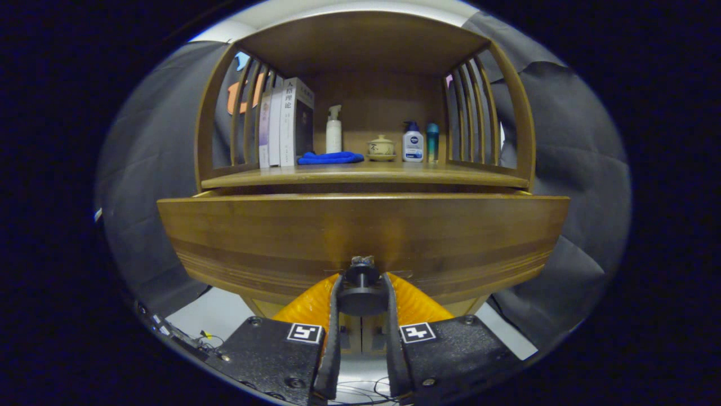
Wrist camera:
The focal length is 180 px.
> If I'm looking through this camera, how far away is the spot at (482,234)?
13.9 cm
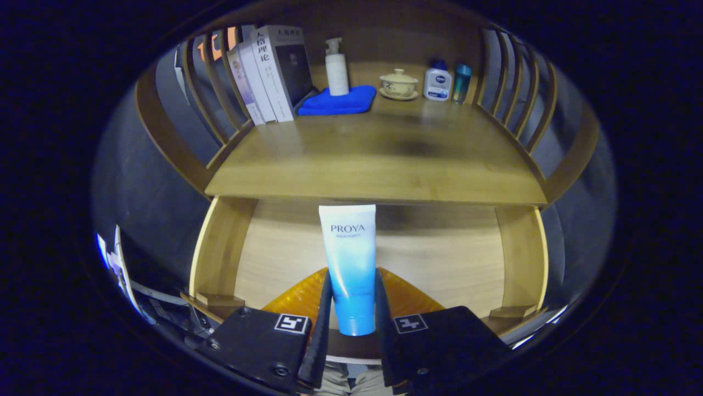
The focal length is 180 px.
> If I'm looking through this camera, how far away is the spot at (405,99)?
31.1 cm
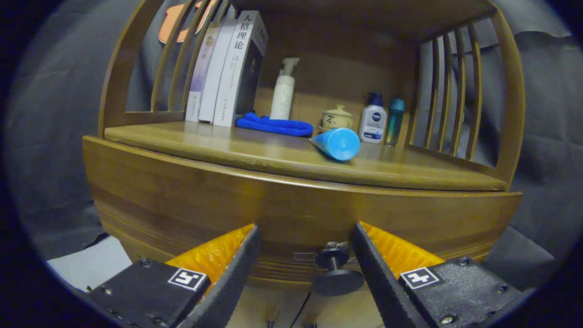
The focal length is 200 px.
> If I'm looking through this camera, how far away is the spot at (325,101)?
47.8 cm
